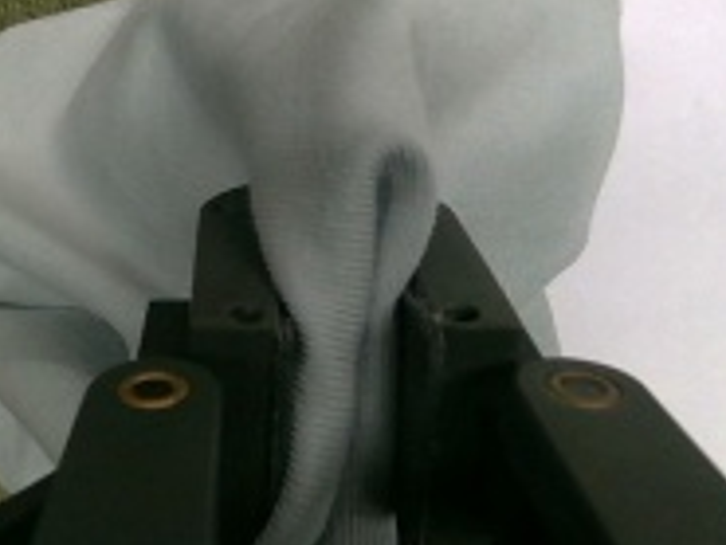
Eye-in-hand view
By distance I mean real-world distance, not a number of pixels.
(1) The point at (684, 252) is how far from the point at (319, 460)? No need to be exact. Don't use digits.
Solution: Thirty-two centimetres.
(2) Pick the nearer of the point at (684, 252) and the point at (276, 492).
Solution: The point at (276, 492).
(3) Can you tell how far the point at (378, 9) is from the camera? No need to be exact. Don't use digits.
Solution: Eleven centimetres.
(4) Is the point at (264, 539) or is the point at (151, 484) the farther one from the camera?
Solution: The point at (264, 539).
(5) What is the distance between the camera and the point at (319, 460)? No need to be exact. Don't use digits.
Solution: Nine centimetres.
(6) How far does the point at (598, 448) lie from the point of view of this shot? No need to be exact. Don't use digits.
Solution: Seven centimetres.
